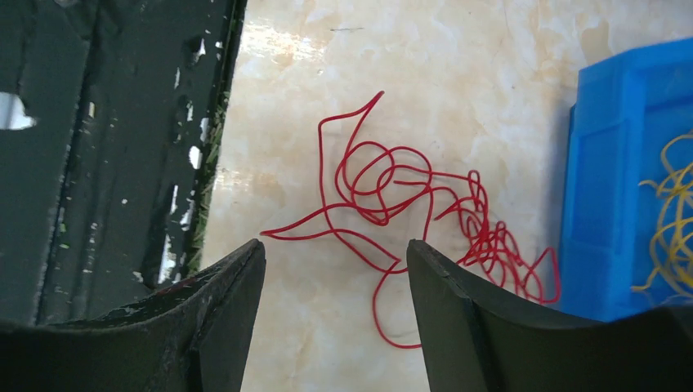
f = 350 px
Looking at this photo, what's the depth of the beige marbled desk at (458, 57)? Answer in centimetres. It's roughly 23.0 centimetres from the lens.
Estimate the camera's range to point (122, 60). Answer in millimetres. I'd estimate 183 millimetres.
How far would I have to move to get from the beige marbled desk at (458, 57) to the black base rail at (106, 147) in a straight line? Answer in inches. Close to 8.4 inches.
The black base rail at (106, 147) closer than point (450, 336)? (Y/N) N
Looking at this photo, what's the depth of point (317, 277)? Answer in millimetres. It's about 207 millimetres away.
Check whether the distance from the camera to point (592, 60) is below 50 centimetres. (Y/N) Y
